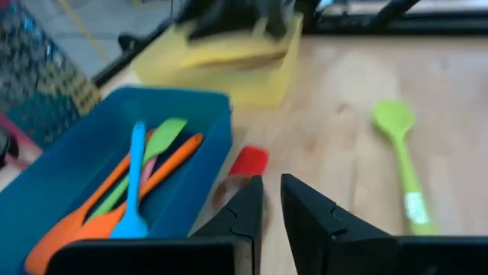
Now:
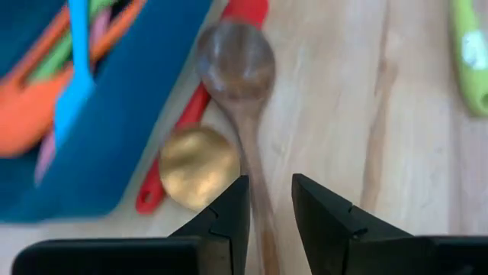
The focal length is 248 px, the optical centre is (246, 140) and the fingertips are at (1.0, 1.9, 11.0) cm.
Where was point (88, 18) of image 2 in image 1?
[141, 165]
